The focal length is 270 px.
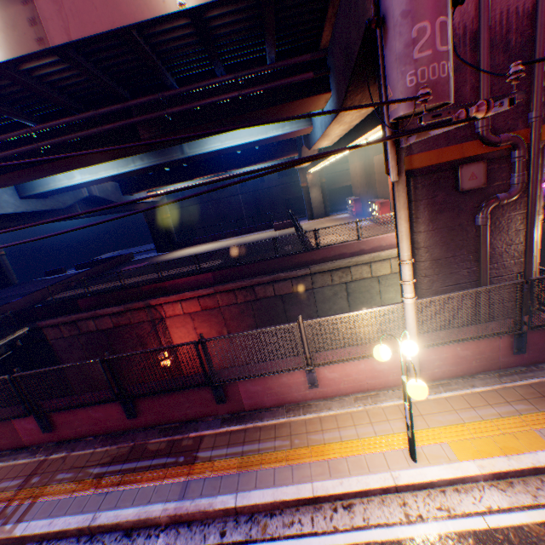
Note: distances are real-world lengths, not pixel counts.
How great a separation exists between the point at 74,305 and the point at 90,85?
46.4 feet

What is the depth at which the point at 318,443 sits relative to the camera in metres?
5.54

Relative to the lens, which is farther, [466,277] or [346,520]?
[466,277]

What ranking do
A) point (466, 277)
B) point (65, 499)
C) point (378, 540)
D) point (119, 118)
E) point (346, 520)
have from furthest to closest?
point (119, 118), point (466, 277), point (65, 499), point (346, 520), point (378, 540)

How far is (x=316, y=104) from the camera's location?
10.7 metres

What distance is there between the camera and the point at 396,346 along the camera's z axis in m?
6.34

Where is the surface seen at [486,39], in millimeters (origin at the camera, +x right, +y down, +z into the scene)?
(4280, -4654, 5445)

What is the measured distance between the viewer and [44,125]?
32.2 ft

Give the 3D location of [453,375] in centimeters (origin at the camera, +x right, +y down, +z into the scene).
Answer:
(422, 241, 635)

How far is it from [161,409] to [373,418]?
5030mm

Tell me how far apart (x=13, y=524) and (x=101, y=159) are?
11.9 m

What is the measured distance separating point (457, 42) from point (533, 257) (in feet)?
18.0

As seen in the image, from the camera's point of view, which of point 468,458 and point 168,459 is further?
point 168,459

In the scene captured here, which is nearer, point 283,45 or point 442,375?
point 442,375

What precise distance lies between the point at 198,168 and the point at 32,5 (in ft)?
66.4

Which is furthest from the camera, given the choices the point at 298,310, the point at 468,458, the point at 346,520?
the point at 298,310

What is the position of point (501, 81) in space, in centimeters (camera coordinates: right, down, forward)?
(495, -413, 588)

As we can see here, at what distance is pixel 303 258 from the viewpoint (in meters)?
16.6

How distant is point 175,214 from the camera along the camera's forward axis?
48500 millimetres

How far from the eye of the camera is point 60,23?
6371mm

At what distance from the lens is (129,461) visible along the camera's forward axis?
20.1 ft

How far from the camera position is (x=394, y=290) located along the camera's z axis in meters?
17.0

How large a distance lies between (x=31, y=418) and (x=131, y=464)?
10.6 ft
